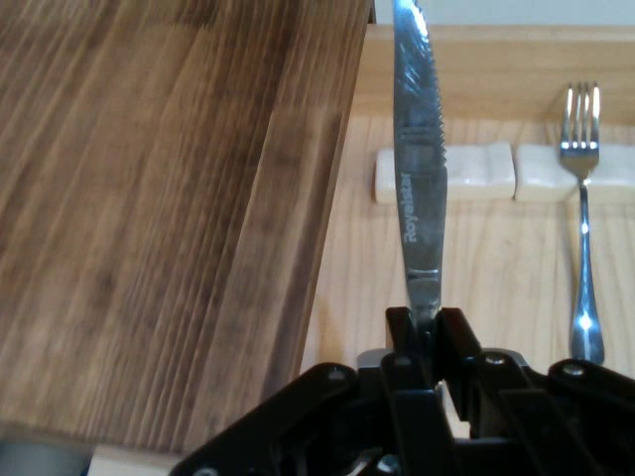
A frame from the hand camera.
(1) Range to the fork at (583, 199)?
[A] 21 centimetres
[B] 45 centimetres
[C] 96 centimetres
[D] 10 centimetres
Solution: B
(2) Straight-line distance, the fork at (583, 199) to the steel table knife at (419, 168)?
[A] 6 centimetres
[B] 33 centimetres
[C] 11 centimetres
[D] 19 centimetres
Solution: B
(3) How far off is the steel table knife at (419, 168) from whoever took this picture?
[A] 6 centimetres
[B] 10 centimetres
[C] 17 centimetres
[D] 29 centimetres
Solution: C
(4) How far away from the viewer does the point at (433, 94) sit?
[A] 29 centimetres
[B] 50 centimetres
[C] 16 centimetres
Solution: C
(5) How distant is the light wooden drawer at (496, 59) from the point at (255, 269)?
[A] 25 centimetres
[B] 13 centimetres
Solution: A
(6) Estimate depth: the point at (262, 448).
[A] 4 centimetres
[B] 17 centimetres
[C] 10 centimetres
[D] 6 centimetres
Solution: C
